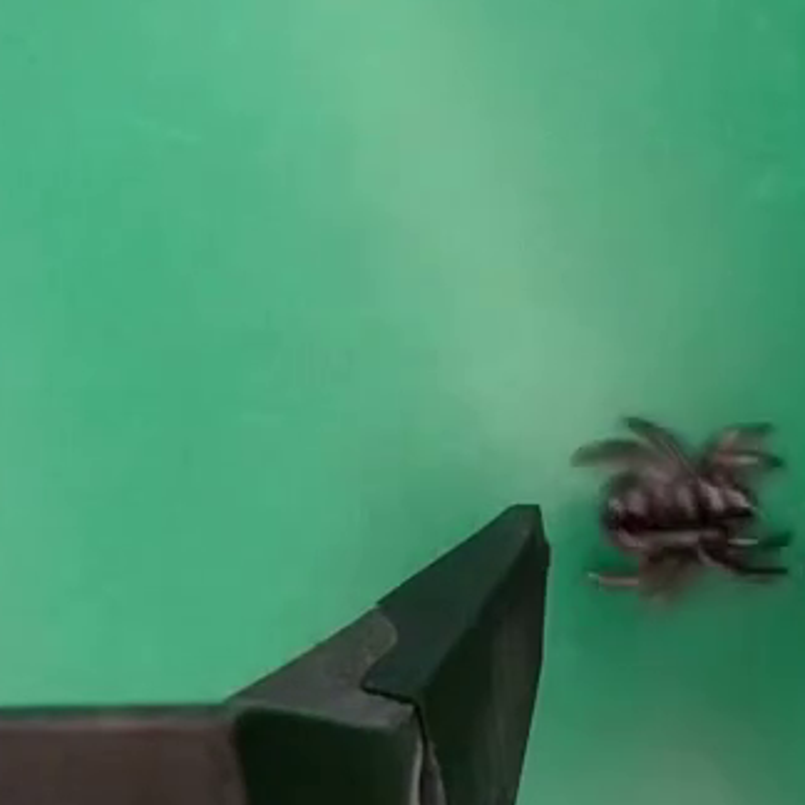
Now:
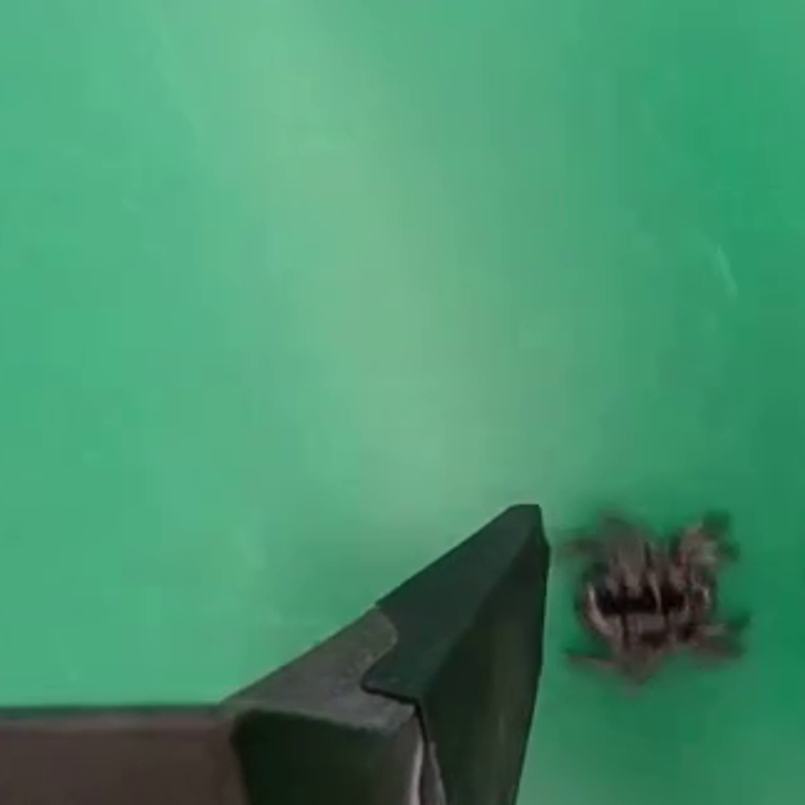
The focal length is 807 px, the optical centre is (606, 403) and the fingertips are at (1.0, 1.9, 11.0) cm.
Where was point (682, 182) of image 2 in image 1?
[791, 99]
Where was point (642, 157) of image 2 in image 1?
[743, 73]
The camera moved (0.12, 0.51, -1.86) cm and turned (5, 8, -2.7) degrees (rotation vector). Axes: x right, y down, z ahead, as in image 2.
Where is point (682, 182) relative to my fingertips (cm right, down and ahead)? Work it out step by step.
Same point in image 1: (791, 99)
Lens distortion: small
Corrected for the turn = (791, 99) rotated by (-5, -8, 2.7) degrees = (684, 189)
Parallax in y = 189 - 182 = 7 px, too small to triangulate
Depth ≈ 14.1 cm
Right of the camera = (x - centre x) × depth / focal length = (682 - 606) × 14.1 / 807 = 1.3 cm
Down from the camera = (y - centre y) × depth / focal length = (182 - 403) × 14.1 / 807 = -3.9 cm
Offset = (right, down, depth) - fingertips = (1.3, -3.9, 14.1) - (1.0, 1.9, 11.0) = (0.3, -5.8, 3.1) cm
Between the fingers? no
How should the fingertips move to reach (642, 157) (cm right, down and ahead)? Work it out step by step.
Same point in image 1: (743, 73)
Lens distortion: small, but the point shifts too little to triangulate reliably
Depth ≈ 14.2 cm
Right of the camera = (x - centre x) × depth / focal length = (642 - 606) × 14.2 / 807 = 0.6 cm
Down from the camera = (y - centre y) × depth / focal length = (157 - 403) × 14.2 / 807 = -4.3 cm
Offset = (right, down, depth) - fingertips = (0.6, -4.3, 14.2) - (1.0, 1.9, 11.0) = (-0.4, -6.2, 3.2) cm
Between the fingers? no
